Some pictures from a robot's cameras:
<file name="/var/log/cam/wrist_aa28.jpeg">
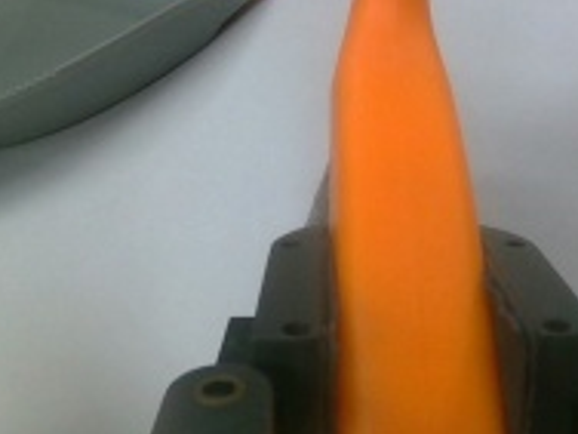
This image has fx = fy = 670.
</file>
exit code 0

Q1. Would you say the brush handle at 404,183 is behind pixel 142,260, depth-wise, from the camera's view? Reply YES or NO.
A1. NO

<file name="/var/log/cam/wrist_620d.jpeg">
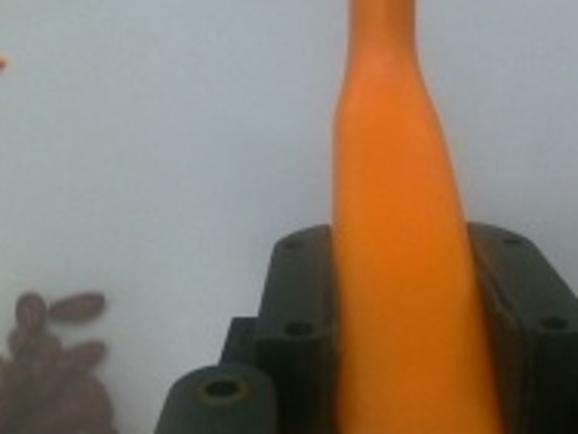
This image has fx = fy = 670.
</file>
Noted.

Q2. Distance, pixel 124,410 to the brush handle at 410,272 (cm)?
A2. approximately 12 cm

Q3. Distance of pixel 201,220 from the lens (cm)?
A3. approximately 22 cm

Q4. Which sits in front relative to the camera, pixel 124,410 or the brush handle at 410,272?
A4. the brush handle at 410,272

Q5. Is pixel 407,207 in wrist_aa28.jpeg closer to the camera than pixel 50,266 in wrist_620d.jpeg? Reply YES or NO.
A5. YES

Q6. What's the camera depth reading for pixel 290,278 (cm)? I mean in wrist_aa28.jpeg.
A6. approximately 9 cm

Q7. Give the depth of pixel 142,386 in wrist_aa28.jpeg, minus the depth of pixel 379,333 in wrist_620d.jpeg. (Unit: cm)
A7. 9 cm

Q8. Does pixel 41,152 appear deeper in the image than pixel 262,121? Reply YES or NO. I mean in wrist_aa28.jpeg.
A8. YES

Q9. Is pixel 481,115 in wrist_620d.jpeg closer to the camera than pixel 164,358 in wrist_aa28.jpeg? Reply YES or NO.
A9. NO

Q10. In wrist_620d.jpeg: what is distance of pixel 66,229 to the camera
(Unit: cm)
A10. approximately 23 cm

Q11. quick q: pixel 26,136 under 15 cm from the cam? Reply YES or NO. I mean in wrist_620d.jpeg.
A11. NO

